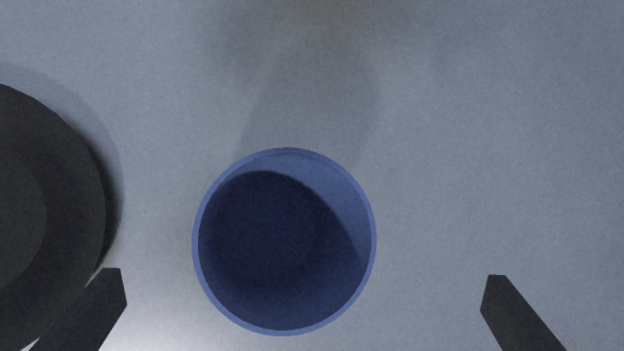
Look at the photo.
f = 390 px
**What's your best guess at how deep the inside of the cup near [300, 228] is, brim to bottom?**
Around 9 cm.

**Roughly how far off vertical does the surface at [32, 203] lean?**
Around 90°.

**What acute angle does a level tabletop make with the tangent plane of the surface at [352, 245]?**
Around 90°.

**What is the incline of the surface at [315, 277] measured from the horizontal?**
Around 88°.

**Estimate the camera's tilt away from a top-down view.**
Around 13°.

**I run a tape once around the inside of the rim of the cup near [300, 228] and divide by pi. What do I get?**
Around 7 cm.

